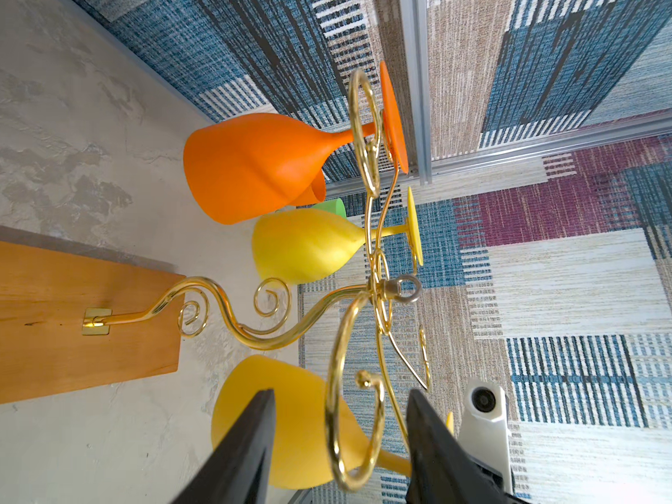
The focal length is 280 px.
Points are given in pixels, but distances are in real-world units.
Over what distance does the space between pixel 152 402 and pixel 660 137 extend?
1.07m

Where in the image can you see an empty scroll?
(330, 405)

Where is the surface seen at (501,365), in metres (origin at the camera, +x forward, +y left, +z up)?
(0.640, -0.373, -0.239)

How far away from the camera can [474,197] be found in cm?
72.4

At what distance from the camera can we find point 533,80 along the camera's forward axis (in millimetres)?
493

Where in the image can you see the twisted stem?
(130, 316)

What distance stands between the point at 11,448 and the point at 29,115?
286 mm

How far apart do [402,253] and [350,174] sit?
0.26 metres

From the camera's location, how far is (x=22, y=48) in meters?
0.28

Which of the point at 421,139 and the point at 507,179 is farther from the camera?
the point at 507,179

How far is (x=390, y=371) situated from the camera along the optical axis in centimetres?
72.1

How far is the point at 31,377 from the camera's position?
0.25 metres

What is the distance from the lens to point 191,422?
0.42m

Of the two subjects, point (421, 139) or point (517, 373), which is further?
point (517, 373)

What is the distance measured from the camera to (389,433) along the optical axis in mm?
697

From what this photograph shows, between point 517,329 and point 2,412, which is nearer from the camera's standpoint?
point 2,412

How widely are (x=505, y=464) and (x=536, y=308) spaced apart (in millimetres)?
495

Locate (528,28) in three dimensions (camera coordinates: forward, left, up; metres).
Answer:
(0.398, -0.281, 0.304)

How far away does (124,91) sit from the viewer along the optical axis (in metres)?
0.37
